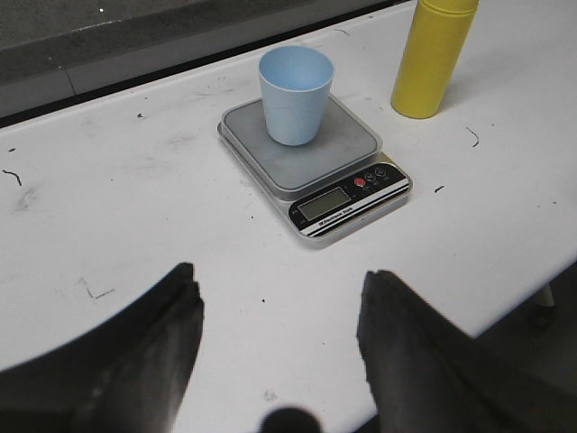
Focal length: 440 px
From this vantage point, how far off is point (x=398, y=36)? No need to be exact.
0.71 meters
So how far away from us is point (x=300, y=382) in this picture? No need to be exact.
0.36 meters
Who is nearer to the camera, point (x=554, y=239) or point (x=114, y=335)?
point (x=114, y=335)
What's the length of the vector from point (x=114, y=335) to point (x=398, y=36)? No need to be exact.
0.72 meters
